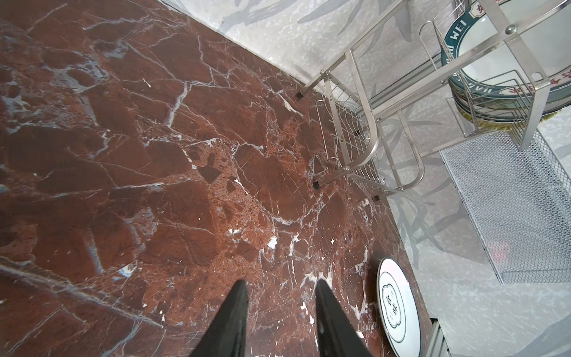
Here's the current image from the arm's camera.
range to point x=250, y=246 (cm)	27.2
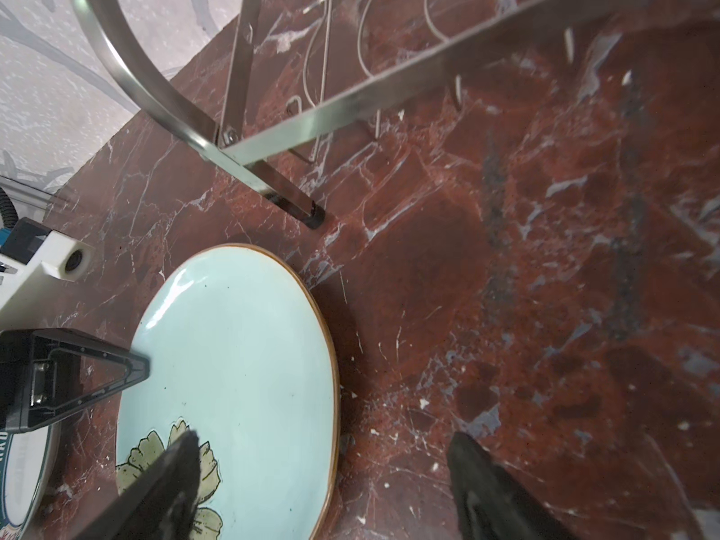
range to point x=115, y=150 (cm)	43.8
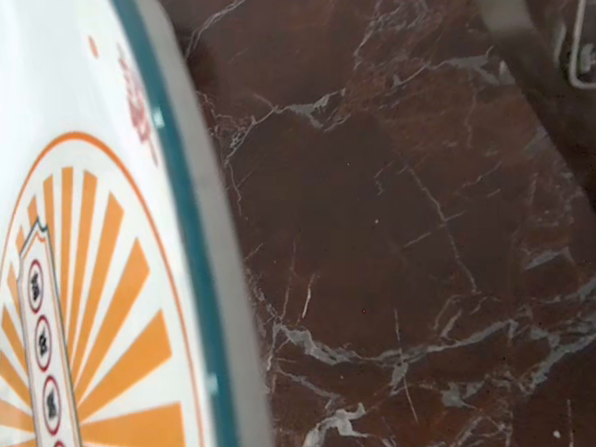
range to point x=49, y=229 (cm)	13.7
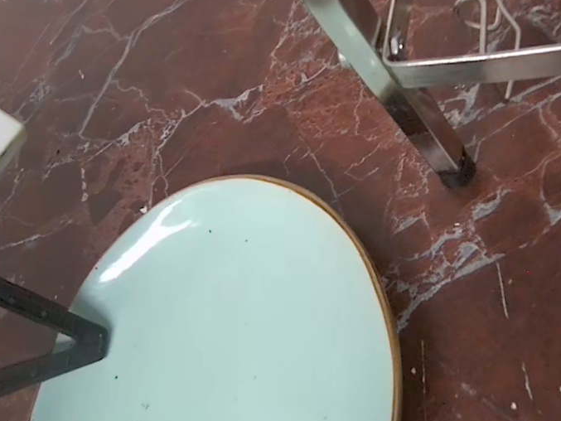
range to point x=134, y=15 (cm)	44.5
